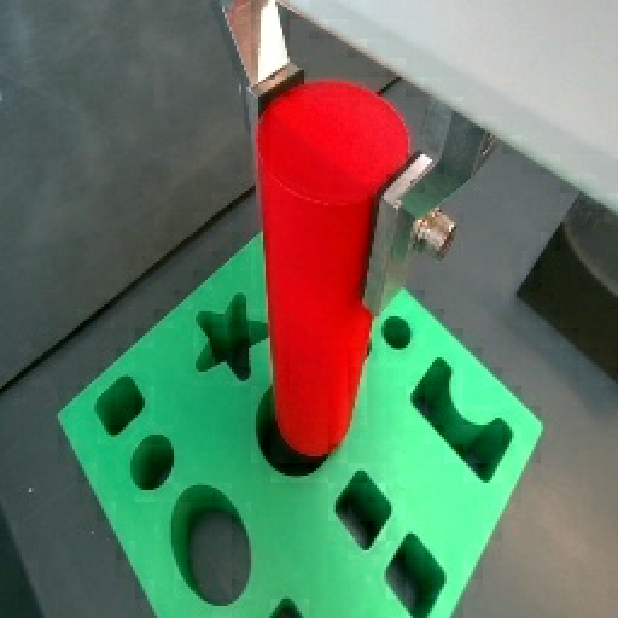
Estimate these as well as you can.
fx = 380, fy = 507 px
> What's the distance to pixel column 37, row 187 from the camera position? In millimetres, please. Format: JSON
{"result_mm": 303}
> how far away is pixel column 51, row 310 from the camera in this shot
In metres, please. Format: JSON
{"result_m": 0.319}
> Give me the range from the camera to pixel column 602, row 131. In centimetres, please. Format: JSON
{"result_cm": 5.8}
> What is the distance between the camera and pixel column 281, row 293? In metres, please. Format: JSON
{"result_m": 0.141}
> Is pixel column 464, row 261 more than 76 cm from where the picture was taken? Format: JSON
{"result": false}
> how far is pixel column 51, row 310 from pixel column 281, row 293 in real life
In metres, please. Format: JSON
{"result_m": 0.271}
